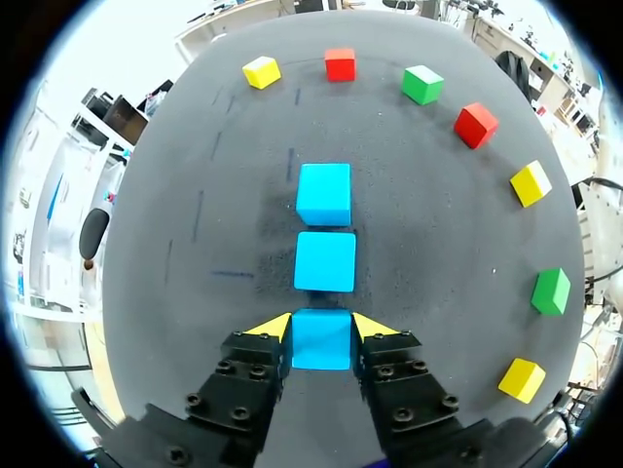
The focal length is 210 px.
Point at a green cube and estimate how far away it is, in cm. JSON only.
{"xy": [422, 85], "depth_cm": 13.3}
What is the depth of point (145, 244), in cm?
16.0
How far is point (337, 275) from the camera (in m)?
0.101
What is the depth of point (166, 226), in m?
0.159
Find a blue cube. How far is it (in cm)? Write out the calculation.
Location: (323, 199)
Opposite edges: (298, 194), (349, 194)
Span in pixels = 349 - 298 = 51 px
Actual span ~ 2.9 cm
Distance = focal length * actual span / span in pixels = 210 * 2.9 / 51 = 11.9 cm
